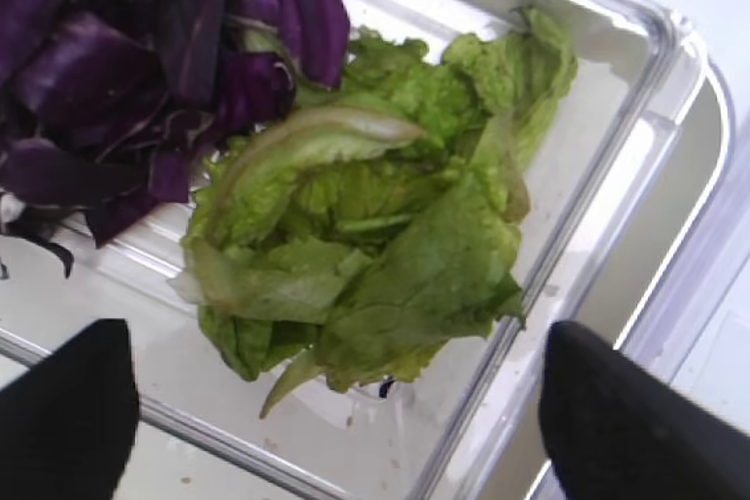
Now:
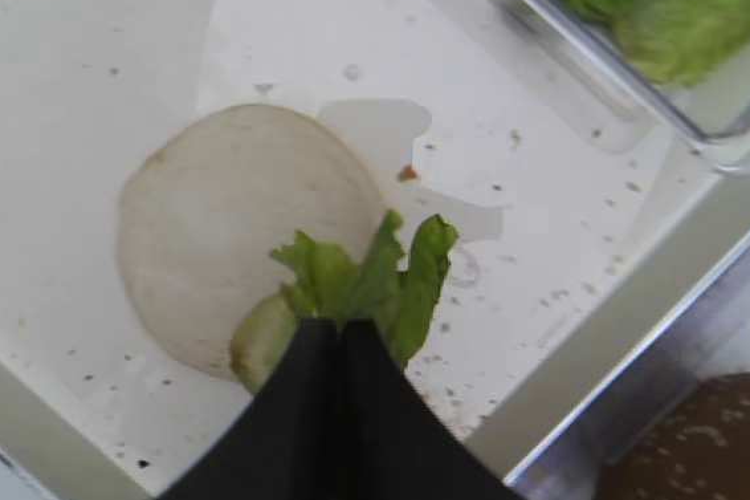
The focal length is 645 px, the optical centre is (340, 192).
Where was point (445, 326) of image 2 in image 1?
out of view
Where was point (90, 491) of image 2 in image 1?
out of view
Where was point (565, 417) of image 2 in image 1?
out of view
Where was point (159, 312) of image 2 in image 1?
out of view
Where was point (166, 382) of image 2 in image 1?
out of view
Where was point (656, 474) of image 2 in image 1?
out of view
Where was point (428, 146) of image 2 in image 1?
[184, 479]
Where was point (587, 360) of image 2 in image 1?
out of view
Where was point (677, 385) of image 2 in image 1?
out of view
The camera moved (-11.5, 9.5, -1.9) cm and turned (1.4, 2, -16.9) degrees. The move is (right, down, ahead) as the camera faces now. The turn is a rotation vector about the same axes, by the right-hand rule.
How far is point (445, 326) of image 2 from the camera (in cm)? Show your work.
Match in image 1: out of view, so can't triangulate
Estimated depth ≈ 23.4 cm
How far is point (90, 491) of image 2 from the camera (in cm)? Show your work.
Match in image 1: out of view, so can't triangulate
Estimated depth ≈ 23.7 cm
